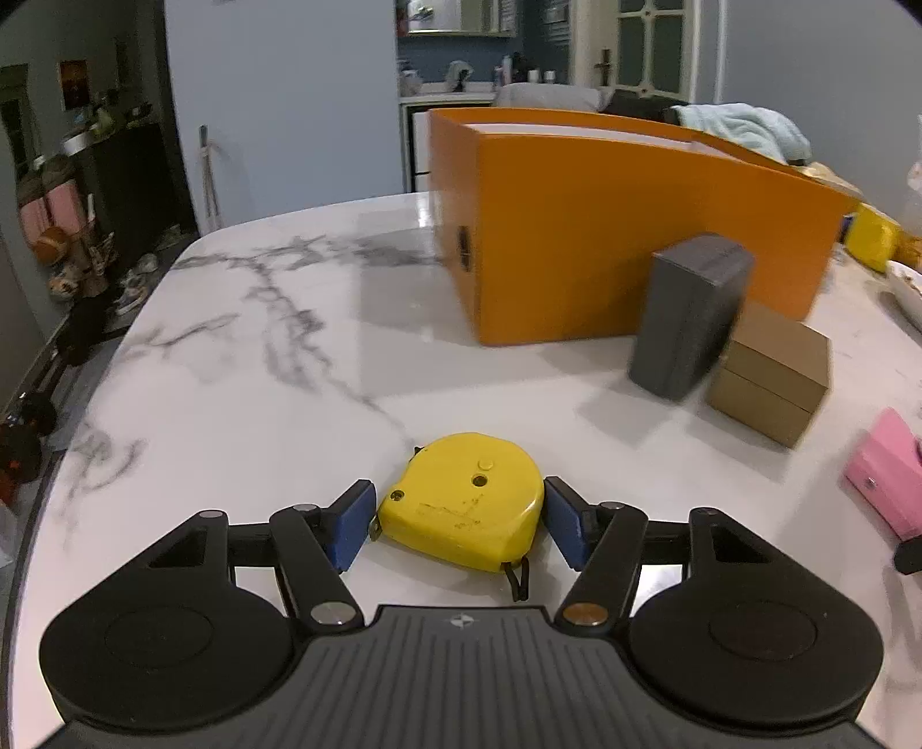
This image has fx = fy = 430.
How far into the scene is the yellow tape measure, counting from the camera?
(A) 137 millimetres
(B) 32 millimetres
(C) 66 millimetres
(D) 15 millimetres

(A)

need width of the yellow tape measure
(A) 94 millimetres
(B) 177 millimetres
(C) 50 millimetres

(C)

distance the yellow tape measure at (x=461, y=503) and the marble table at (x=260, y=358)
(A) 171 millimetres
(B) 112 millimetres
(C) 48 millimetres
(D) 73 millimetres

(A)

